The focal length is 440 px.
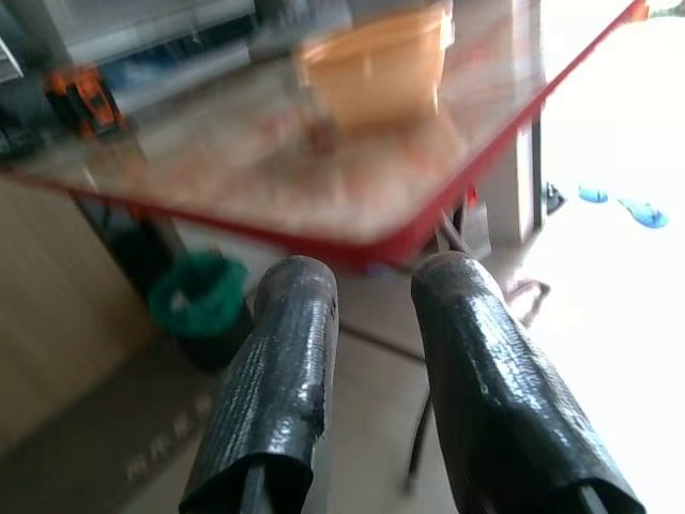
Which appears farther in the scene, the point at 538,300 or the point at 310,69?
the point at 538,300

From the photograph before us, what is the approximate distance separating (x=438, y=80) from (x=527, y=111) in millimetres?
73

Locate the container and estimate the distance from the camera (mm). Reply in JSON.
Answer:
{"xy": [374, 64], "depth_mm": 305}

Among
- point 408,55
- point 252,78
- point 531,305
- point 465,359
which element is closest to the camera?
point 465,359

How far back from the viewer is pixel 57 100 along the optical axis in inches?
28.80

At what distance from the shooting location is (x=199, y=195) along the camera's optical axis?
12.90 inches

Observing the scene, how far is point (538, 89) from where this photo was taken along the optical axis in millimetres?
326

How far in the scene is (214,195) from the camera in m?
0.319

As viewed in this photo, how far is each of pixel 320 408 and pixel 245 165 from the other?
323 mm

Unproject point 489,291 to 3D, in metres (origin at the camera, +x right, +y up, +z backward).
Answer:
(0.025, -0.007, -0.078)

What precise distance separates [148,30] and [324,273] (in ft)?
3.374

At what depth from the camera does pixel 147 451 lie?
37.48 inches

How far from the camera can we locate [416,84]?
32.1 centimetres

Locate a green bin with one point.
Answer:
(199, 304)

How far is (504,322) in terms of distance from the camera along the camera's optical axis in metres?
0.068

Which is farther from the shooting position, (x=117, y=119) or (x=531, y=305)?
(x=531, y=305)

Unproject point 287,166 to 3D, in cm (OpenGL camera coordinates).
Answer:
(-4.5, 6.6, -32.9)

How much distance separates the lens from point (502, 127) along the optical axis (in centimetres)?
28.8

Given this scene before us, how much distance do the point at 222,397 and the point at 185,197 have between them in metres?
0.295
